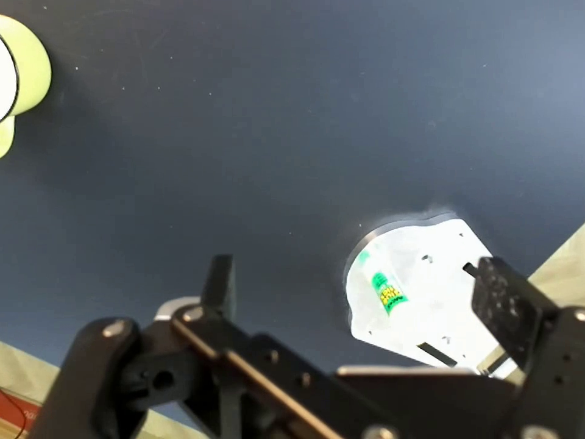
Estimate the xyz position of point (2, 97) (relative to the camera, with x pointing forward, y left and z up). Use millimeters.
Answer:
(346, 230, 97)

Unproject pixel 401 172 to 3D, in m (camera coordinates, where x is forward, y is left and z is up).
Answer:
(0.499, -0.120, 0.052)

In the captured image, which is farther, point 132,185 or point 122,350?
point 132,185

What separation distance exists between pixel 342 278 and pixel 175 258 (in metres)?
0.200

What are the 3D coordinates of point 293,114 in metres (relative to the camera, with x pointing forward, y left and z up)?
(0.463, -0.001, 0.108)

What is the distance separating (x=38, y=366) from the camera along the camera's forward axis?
1.450 m

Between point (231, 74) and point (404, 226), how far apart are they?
248 millimetres

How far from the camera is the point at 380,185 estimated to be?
502 mm

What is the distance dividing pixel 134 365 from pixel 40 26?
0.420 meters

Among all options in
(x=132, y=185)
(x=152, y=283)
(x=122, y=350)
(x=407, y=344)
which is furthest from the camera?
(x=407, y=344)

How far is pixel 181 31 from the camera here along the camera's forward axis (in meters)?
0.421

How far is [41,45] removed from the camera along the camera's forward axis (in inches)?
16.09

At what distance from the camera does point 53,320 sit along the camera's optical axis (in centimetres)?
52.5

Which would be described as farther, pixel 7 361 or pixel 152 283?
pixel 7 361

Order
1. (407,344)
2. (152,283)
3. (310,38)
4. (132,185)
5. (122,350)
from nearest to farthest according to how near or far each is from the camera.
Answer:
1. (122,350)
2. (310,38)
3. (132,185)
4. (152,283)
5. (407,344)

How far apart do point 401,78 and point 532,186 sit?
0.673 feet

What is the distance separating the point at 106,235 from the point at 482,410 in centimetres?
47.3

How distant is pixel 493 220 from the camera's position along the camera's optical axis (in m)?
0.536

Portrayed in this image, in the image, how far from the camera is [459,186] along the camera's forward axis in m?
0.514

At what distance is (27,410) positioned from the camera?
1.447 m

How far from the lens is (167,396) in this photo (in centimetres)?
11.6

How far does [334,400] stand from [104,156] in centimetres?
44.3

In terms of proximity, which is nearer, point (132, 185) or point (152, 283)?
point (132, 185)
